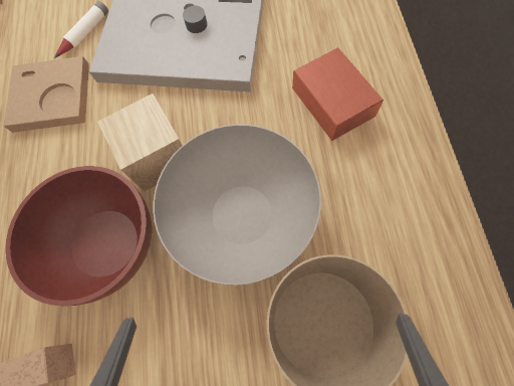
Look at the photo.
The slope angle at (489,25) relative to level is 90°.
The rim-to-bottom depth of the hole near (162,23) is 3 millimeters.
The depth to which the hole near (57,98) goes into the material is 5 millimeters.
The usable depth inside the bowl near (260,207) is 49 millimeters.
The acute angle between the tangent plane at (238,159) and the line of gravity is 49°.
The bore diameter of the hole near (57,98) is 39 millimeters.
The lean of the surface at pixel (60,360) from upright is 0°.
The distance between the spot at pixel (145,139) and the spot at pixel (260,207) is 120 millimeters.
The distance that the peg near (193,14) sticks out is 15 millimeters.
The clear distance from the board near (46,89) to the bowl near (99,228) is 85 millimeters.
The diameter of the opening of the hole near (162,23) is 29 millimeters.
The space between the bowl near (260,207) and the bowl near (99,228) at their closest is 6 millimeters.
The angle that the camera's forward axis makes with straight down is 20°.
